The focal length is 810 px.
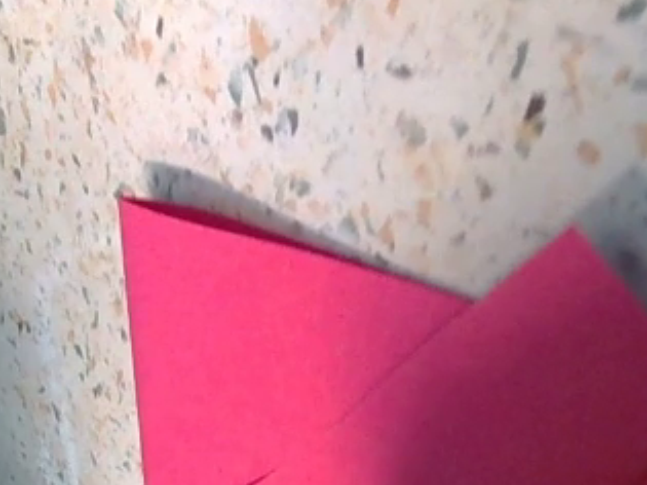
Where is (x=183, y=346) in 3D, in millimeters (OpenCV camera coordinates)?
(-19, 14, 109)

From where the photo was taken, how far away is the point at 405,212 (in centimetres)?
7.9

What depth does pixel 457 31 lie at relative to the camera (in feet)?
0.234

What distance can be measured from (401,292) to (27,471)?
12.9 centimetres

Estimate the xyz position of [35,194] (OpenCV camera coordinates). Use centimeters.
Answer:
(-5.0, -0.8, 14.4)

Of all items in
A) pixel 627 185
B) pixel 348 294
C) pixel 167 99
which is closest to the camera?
pixel 627 185

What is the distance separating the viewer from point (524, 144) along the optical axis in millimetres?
67

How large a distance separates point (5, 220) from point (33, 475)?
0.057 metres

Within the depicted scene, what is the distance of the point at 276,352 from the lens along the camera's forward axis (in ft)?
0.309

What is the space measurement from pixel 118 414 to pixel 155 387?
2.2 centimetres

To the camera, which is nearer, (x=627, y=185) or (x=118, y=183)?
(x=627, y=185)

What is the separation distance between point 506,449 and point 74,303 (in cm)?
9.2

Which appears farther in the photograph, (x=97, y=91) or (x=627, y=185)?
(x=97, y=91)

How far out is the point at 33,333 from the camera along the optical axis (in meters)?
0.157

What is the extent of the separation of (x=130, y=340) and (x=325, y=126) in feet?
0.192

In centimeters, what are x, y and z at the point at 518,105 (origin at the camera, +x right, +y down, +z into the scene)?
(1.6, -1.1, 6.7)

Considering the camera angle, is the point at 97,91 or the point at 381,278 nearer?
the point at 381,278

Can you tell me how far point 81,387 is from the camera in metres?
0.145

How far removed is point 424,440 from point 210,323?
0.037 metres

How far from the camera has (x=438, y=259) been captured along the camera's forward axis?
0.250 ft

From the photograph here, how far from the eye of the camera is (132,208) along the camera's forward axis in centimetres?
11.1

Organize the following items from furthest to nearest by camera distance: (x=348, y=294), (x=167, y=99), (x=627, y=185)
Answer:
(x=167, y=99) → (x=348, y=294) → (x=627, y=185)

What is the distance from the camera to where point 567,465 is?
0.214 feet
